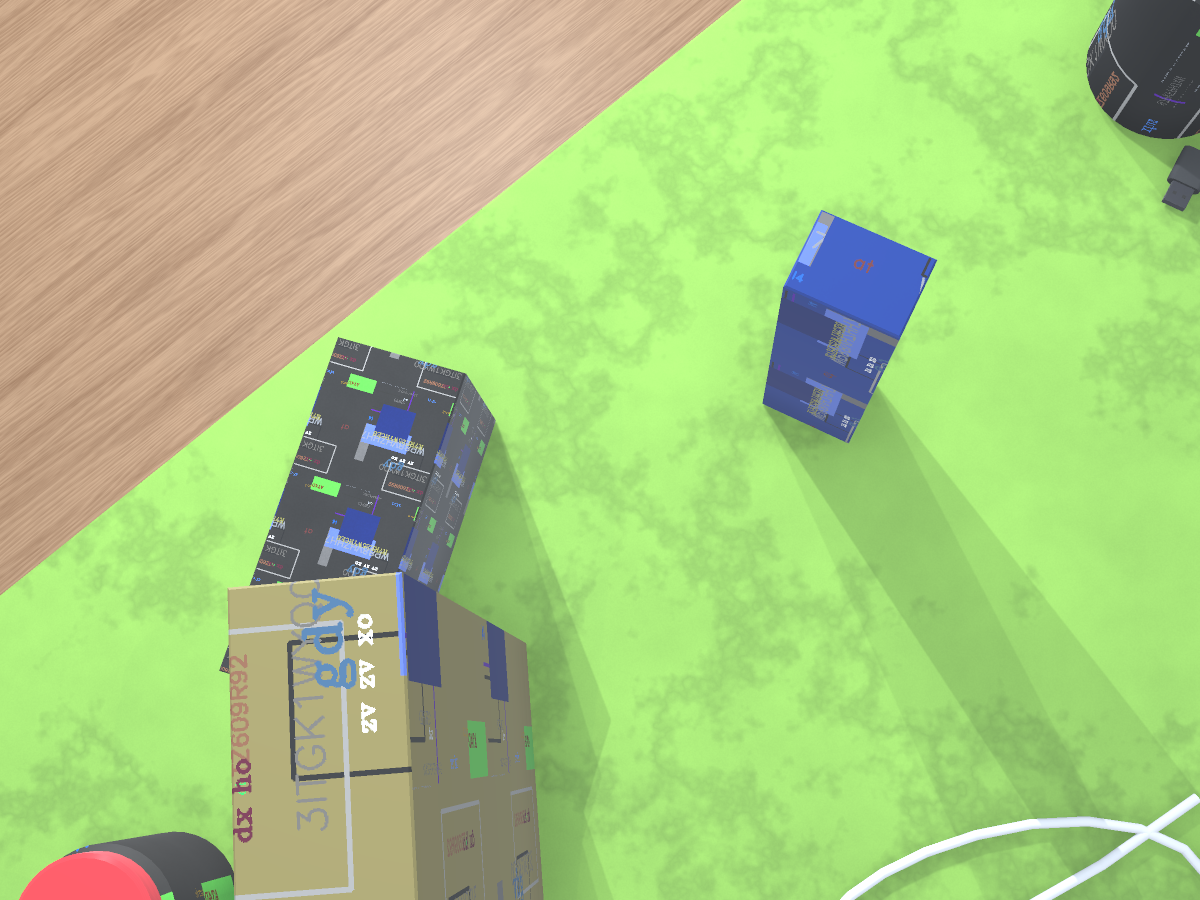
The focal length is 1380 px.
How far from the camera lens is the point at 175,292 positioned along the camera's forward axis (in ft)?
5.46

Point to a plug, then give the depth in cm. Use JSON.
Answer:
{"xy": [1183, 179], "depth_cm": 72.3}

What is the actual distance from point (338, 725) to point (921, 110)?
1.654 feet

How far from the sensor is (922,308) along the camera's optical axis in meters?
0.73

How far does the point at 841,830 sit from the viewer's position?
0.67 metres

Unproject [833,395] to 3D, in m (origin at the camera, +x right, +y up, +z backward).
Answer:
(0.109, 0.026, -0.644)

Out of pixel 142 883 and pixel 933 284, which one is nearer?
pixel 142 883

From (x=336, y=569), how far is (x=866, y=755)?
0.28 metres

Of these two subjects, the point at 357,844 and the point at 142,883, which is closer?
the point at 357,844

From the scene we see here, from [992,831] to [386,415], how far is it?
0.35 m

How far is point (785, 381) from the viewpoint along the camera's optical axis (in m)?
0.66

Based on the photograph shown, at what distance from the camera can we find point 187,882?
62.5 cm

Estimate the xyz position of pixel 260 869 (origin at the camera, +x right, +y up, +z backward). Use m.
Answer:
(-0.098, -0.121, -0.396)

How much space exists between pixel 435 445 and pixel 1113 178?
39.1 cm

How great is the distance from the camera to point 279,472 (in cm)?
73.3

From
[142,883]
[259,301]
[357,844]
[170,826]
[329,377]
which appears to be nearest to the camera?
[357,844]

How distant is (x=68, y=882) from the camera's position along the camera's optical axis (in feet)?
1.93

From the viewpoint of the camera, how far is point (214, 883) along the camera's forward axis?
655 millimetres
